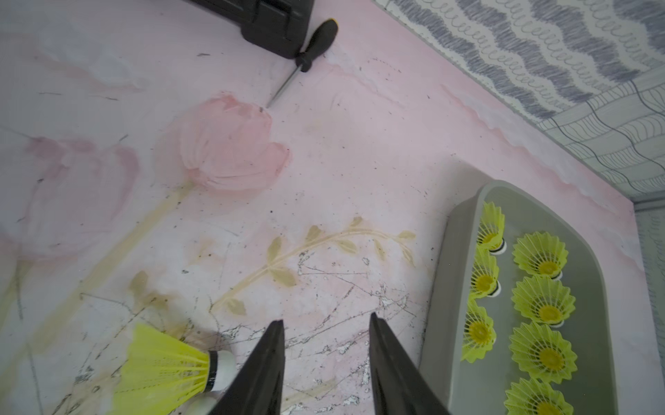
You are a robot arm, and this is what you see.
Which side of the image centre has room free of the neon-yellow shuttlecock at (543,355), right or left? left
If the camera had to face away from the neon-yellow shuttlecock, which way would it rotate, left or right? left
